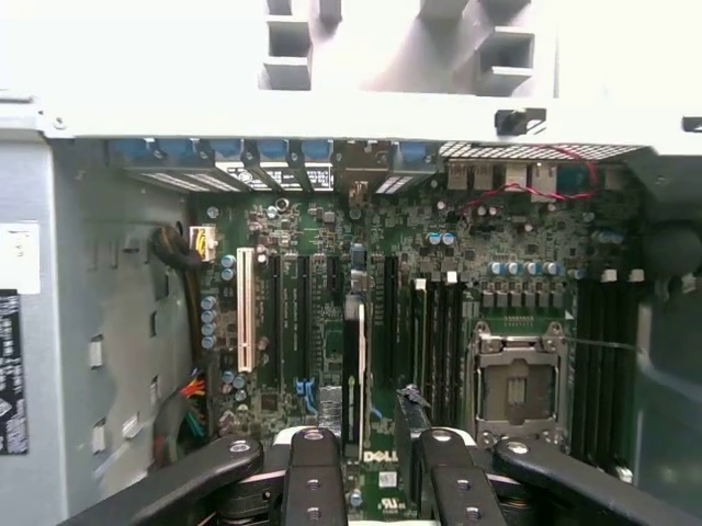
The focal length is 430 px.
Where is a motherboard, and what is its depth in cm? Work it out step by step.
Location: (437, 285)
Opposite edges: (217, 360), (577, 324)
Span in pixels = sqrt((577 - 217)^2 + (360 - 324)^2) = 362 px
Physical span ≈ 26.4 cm
Distance = focal length * physical span / span in pixels = 430 * 26.4 / 362 = 31.4 cm
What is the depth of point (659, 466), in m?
0.30
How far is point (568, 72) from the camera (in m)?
0.33
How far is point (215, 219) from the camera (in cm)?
30.4
